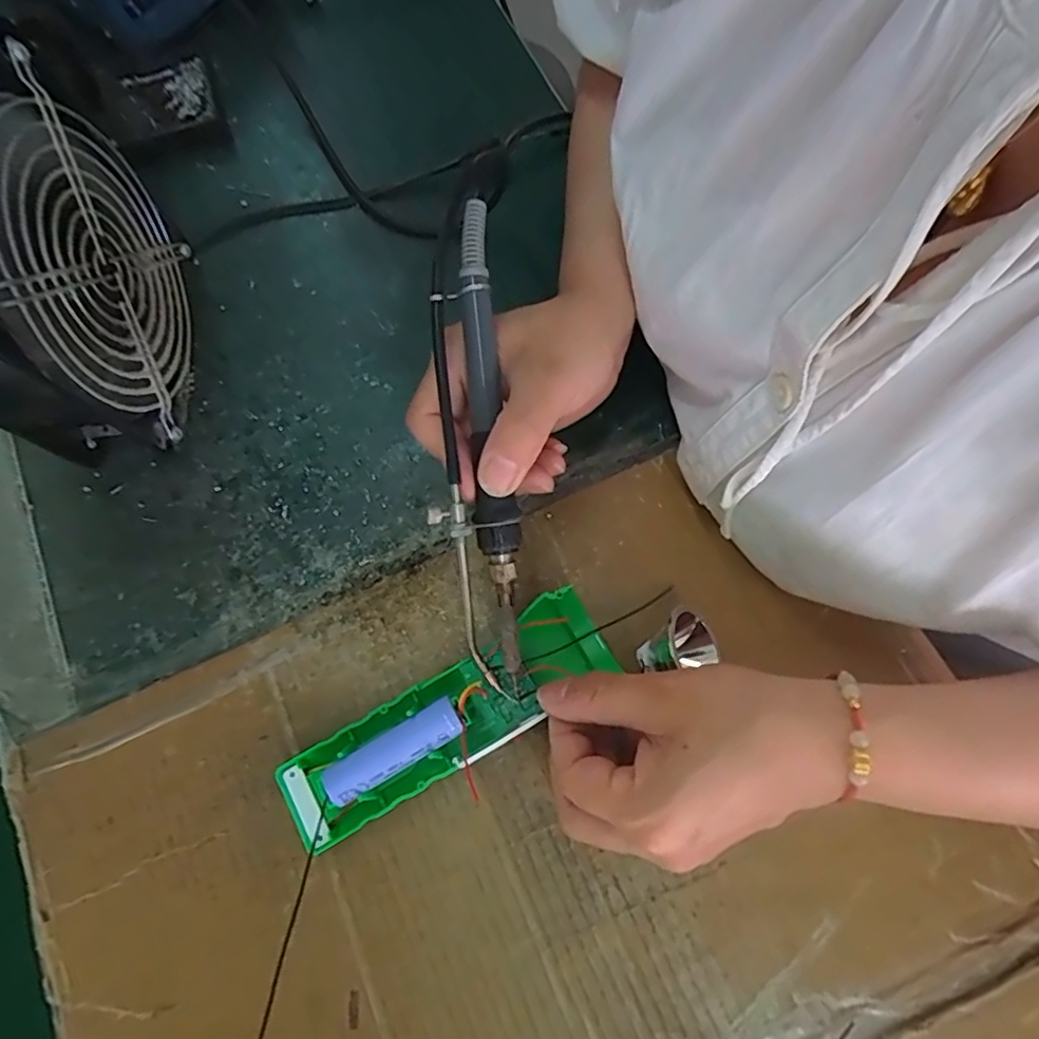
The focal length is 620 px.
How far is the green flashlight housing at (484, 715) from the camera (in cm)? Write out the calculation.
Edge pixels: (292, 818), (592, 621)
Actual size across the view: about 16.2 cm
Apparent size = sqrt((592 - 292)^2 + (818 - 621)^2) = 359 px
Depth = focal length * actual size / apparent size = 620 * 16.2 / 359 = 28.0 cm
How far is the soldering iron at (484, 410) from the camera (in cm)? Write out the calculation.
Edge pixels: (477, 153), (494, 688)
Actual size across the view: about 22.8 cm
Apparent size = sqrt((494 - 477)^2 + (688 - 153)^2) = 535 px
Depth = focal length * actual size / apparent size = 620 * 22.8 / 535 = 26.4 cm
